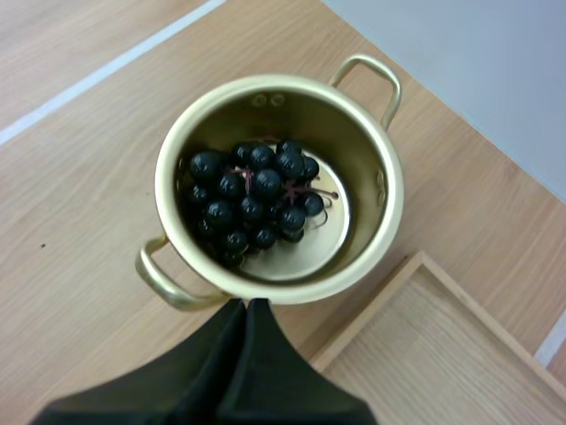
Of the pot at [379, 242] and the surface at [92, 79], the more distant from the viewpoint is the surface at [92, 79].
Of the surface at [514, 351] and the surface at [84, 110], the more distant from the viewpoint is the surface at [84, 110].
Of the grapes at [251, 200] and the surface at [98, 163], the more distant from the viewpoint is the surface at [98, 163].
